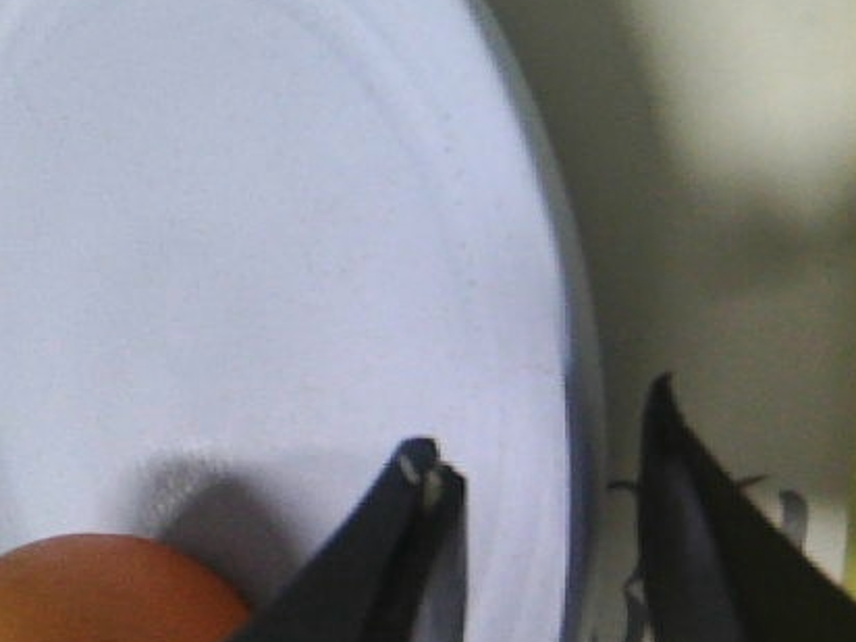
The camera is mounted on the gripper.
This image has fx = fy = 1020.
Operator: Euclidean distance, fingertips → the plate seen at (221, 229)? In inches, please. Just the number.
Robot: 4.0
